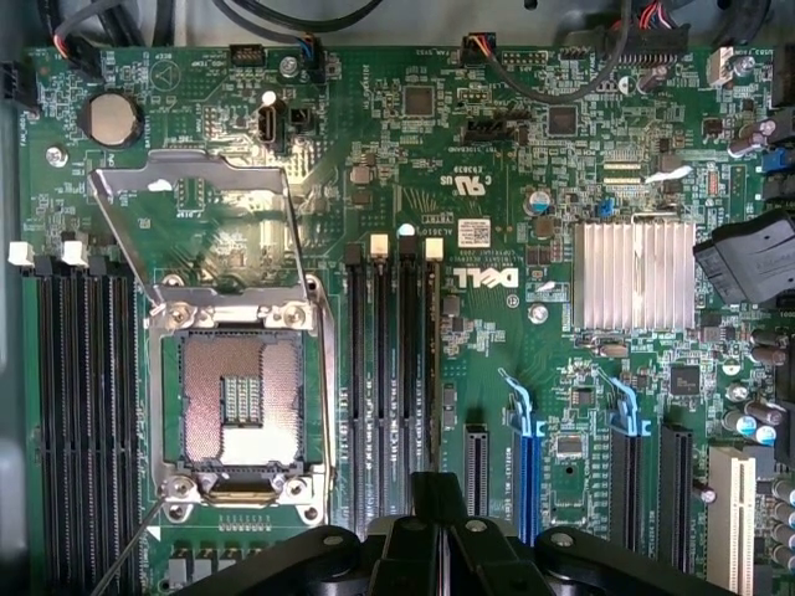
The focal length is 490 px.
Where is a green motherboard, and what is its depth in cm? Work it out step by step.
Location: (495, 242)
Edge pixels: (25, 322), (763, 311)
Size in pixels = √((763 - 25)² + (322 - 311)²) = 738 px
True size ≈ 30.7 cm
Distance from the camera = focal length · true size / size in pixels = 490 · 30.7 / 738 = 20.4 cm
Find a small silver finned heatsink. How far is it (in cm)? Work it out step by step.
Location: (634, 267)
Edge pixels: (574, 276), (695, 276)
Size in pixels = 695 - 574 = 121 px
True size ≈ 4.6 cm
Distance from the camera = focal length · true size / size in pixels = 490 · 4.6 / 121 = 18.6 cm
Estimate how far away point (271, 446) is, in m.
0.203
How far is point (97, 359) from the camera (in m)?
0.200
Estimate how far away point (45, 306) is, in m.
0.198
